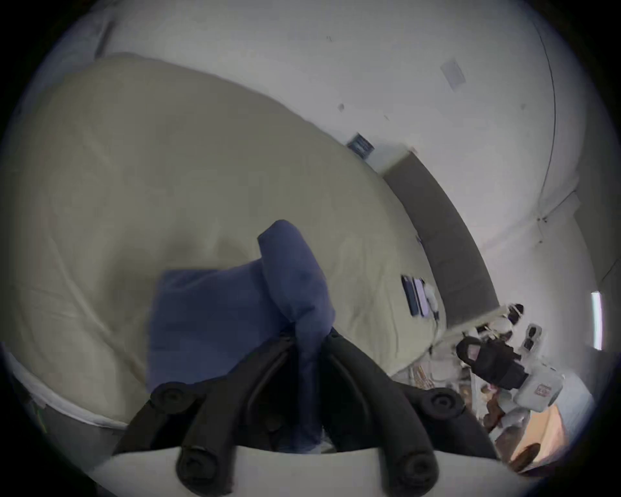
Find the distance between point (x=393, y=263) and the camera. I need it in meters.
0.587 meters
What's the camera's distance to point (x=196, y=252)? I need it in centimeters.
20.4 centimeters
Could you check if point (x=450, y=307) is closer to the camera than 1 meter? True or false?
true
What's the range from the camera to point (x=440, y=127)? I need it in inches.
36.9 inches
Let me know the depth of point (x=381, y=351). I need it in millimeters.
353 millimeters
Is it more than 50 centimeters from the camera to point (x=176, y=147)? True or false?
false
